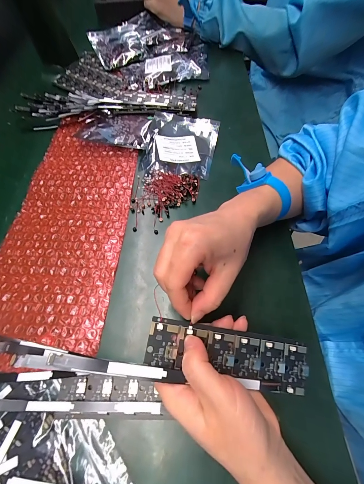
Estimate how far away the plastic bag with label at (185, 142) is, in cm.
31.0
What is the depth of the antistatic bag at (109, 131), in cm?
33.0
